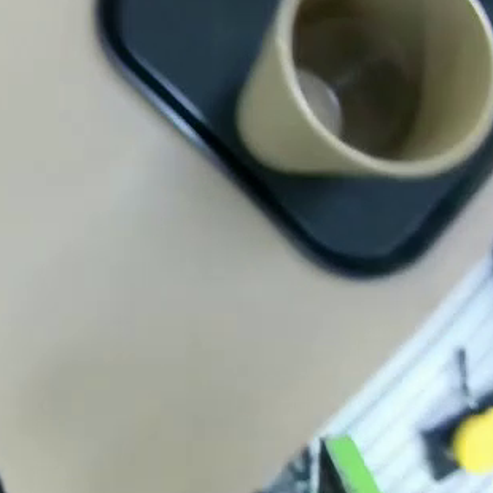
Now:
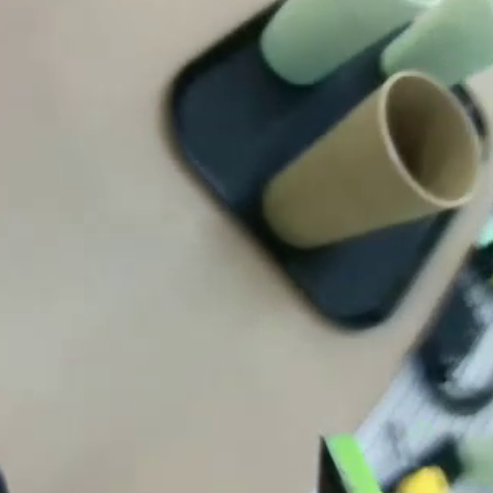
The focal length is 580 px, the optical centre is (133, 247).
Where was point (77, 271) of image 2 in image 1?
[0, 225]
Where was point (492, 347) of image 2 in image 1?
out of view
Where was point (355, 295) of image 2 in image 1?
[376, 229]
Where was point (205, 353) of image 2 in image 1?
[159, 312]
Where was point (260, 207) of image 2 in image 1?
[236, 121]
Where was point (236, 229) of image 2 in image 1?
[202, 154]
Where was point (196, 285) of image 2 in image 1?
[146, 230]
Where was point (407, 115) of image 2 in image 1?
[399, 2]
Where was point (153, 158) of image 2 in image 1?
[88, 74]
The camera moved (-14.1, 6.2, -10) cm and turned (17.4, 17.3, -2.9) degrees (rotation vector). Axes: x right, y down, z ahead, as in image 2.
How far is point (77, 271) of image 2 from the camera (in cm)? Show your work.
Same point in image 1: (0, 225)
Lens distortion: small
Corrected for the turn = (0, 225) rotated by (-17.4, -17.3, 2.9) degrees = (-219, 402)
Disparity in x = -219 - 77 = -296 px
Pixels from centre = -219 - 133 = -352 px
Depth = (focal length * move right - pixels from centre * move ahead) / disparity = (580 * (-14.1) - (-352) * (-10)) / (-296) = (-8178 - 3520) / (-296) = -11698 / (-296) = 39.5 cm
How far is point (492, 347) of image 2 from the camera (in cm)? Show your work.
Same point in image 1: out of view, so can't triangulate
Estimated depth: about 68.5 cm
